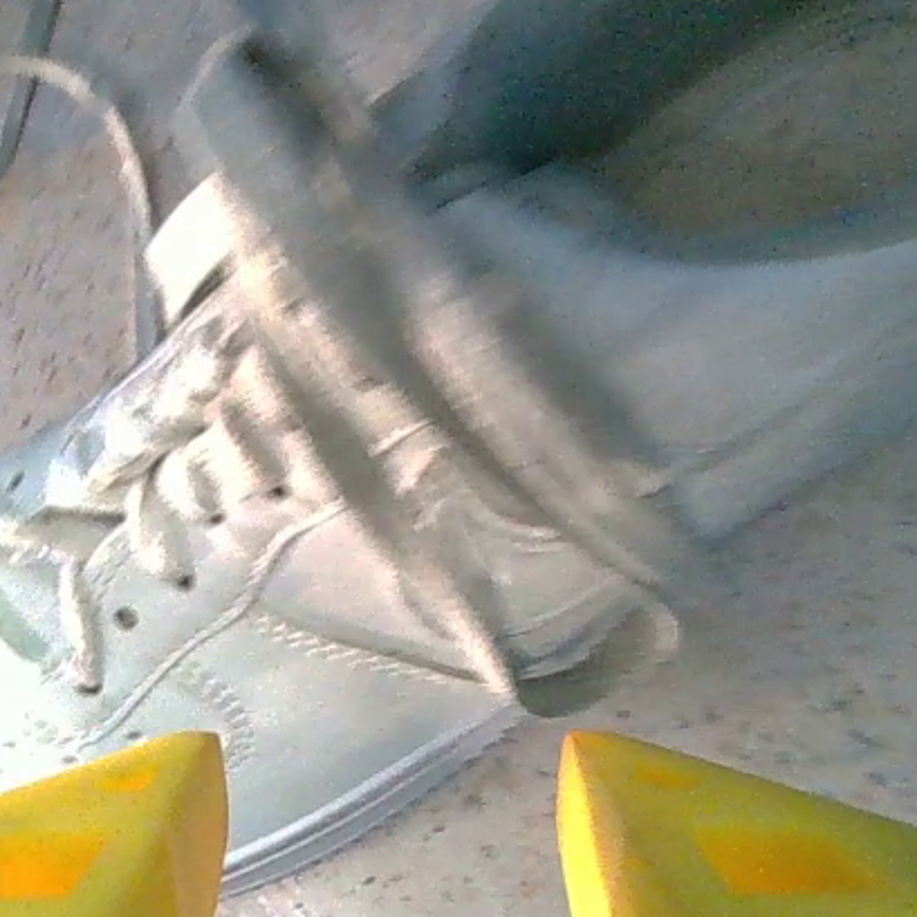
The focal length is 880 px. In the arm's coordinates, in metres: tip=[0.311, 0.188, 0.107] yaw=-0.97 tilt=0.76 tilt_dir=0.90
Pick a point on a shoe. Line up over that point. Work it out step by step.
Shoe: at (402, 496)
Where the gripper would land: (469, 747)
Error right in the picture: about 0.001 m
Error up in the picture: about 0.031 m
Picture right, in the arm's axes = (cos(yaw), sin(yaw)) = (cos(-0.97), sin(-0.97)) = (0.565, -0.825)
Picture up, in the arm's axes = (-sin(yaw), cos(yaw)) = (0.825, 0.565)
Move = error right * picture right + error up * picture up = 0.001 * (0.565, -0.825) + 0.031 * (0.825, 0.565) = (0.026, 0.017) m
Goal = tip + move = (0.311, 0.188) + (0.026, 0.017) = (0.337, 0.205) m
Distance to move = sqrt(0.026^2 + 0.017^2) = 0.031 m
Lined up before moving (within 0.02 m)? 0.031 >= 0.02, so no
